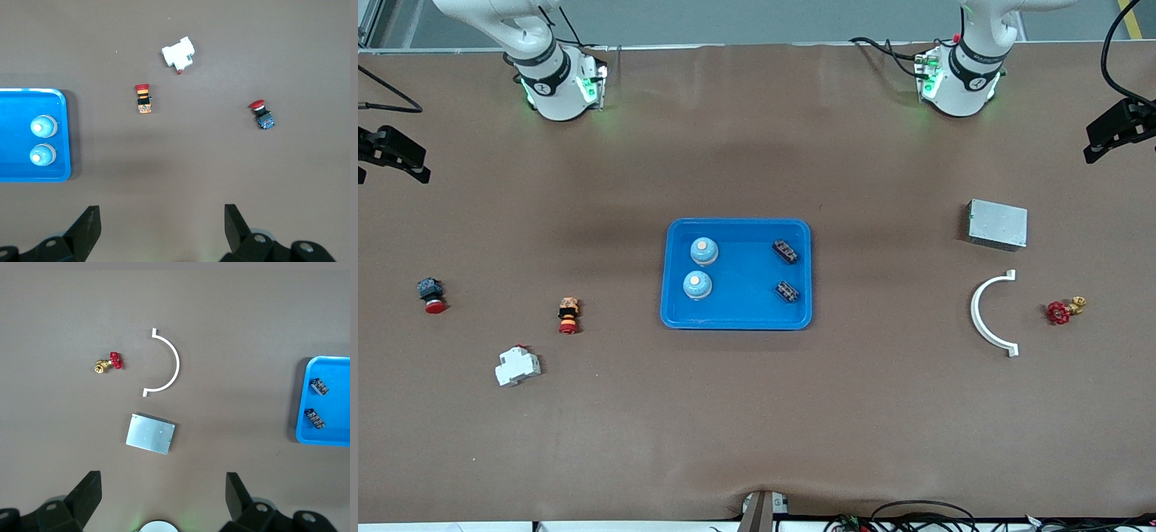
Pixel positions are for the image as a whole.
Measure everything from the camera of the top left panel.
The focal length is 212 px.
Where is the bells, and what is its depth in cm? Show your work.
Position in the image: (42, 126)
Opposite edges: (43, 115), (43, 137)
Size in pixels = 137 − 115 = 22 px
Real size ≈ 6.1 cm
Depth = focal length × real size / size in pixels = 212 × 6.1 / 22 = 58.8 cm
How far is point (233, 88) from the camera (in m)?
0.587
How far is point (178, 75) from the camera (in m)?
0.583
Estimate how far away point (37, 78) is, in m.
0.584
